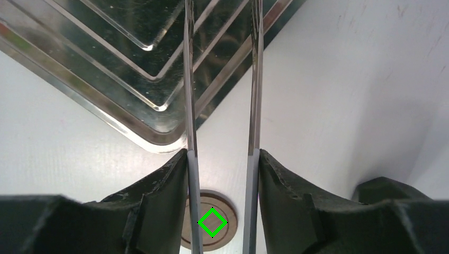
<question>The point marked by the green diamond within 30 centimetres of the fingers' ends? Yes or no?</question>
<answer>Yes.</answer>
